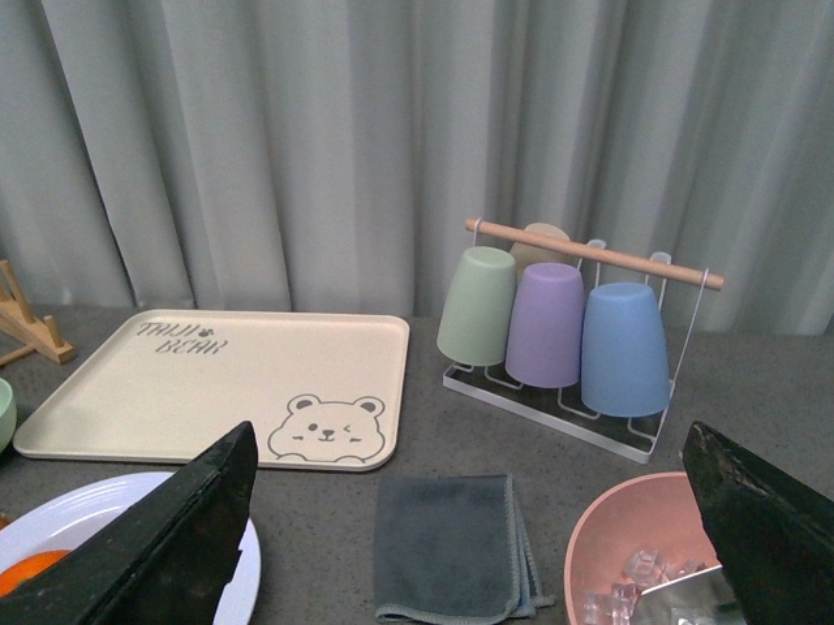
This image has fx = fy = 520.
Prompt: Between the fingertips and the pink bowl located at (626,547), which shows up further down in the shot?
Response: In the shot, the pink bowl located at (626,547) appears further down.

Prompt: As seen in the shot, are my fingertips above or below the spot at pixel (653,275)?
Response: The fingertips appear below the spot at pixel (653,275) in the shot.

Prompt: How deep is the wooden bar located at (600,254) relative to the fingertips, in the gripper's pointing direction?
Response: 395 mm along the approach axis.

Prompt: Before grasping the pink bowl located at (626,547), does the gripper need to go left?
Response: No

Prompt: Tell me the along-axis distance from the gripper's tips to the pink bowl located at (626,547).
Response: Approx. 162 mm.

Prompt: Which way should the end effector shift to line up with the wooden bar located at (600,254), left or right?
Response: Right.

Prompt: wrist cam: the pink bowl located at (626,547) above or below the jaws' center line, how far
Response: Approximately 256 mm down.

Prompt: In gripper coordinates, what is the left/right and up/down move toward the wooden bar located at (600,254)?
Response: To line the gripper up with the wooden bar located at (600,254) in its own frame, it should move 168 mm right and 129 mm down.

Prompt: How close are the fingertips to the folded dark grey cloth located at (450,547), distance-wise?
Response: 346 mm from the fingertips.

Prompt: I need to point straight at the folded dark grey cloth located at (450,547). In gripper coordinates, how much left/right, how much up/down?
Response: Move the gripper 17 mm right and 291 mm down.

